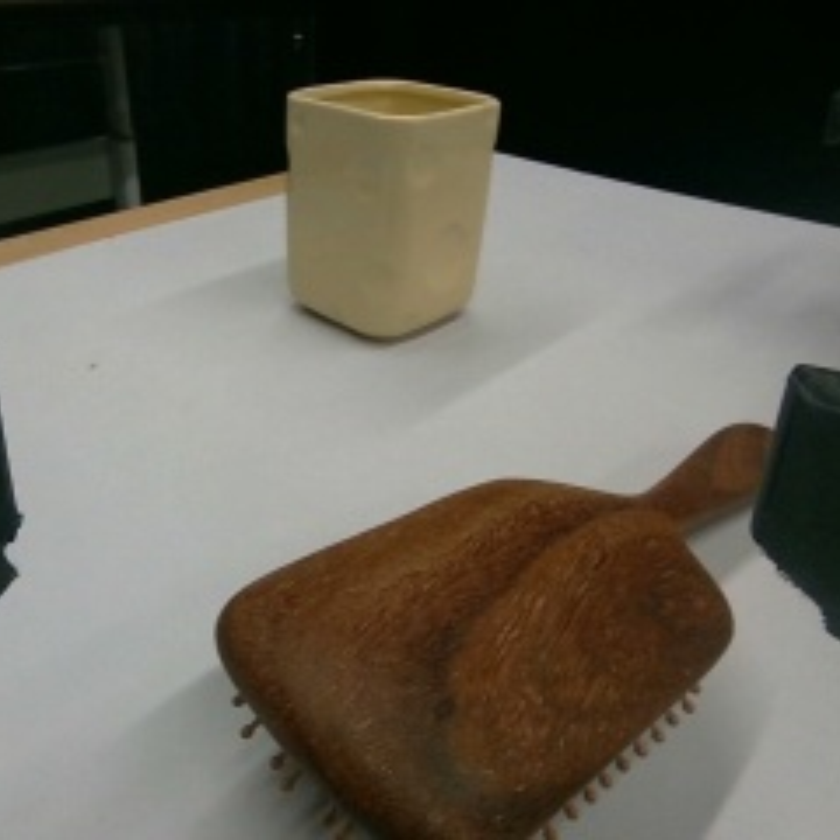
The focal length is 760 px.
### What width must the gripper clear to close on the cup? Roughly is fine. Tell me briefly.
The cup is roughly 10 cm across.

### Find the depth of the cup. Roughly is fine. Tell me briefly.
The cup has a depth from the camera of 34 cm.

